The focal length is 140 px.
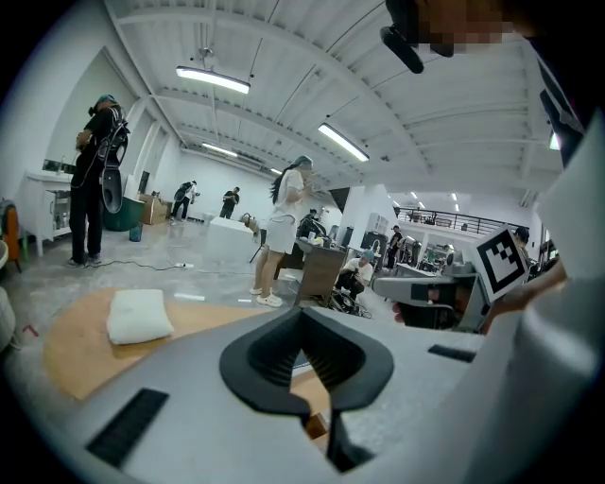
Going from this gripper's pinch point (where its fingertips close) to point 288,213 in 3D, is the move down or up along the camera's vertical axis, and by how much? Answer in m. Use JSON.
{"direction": "up", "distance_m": 0.288}

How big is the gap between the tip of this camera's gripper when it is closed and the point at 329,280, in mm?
1581

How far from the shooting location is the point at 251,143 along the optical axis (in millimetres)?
3590

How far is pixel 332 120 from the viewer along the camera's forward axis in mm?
2058

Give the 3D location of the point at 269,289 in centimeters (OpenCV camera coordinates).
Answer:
(-32.4, 53.0, 141.6)

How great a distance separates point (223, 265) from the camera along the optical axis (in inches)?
78.99

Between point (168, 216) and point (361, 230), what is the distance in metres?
5.827

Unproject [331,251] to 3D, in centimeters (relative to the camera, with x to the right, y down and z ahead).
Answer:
(32.6, 13.9, 150.0)

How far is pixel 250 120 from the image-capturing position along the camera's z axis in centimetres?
228.1

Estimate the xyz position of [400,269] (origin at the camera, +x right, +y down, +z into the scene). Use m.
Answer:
(1.837, 0.572, 2.289)

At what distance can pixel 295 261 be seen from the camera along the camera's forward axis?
7.092 ft

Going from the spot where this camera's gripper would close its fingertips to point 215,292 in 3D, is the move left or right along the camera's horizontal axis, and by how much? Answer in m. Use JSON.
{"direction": "left", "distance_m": 0.900}

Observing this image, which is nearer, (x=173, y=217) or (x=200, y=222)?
(x=173, y=217)

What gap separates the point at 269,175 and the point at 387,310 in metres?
5.225

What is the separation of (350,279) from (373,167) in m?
2.952

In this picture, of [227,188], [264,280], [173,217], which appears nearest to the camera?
[264,280]

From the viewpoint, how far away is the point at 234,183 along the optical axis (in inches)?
181.43

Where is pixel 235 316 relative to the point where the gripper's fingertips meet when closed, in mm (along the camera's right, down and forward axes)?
(-287, 279, 426)

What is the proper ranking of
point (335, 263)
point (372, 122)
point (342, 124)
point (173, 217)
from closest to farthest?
point (335, 263), point (372, 122), point (342, 124), point (173, 217)

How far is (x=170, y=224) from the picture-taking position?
122.67 inches

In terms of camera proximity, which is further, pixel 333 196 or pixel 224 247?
pixel 333 196

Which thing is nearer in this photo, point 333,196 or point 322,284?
point 322,284

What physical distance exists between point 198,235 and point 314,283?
10.192 ft

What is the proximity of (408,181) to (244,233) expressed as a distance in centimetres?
363.2

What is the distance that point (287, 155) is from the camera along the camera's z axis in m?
3.956

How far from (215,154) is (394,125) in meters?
5.048

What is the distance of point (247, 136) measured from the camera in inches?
127.18
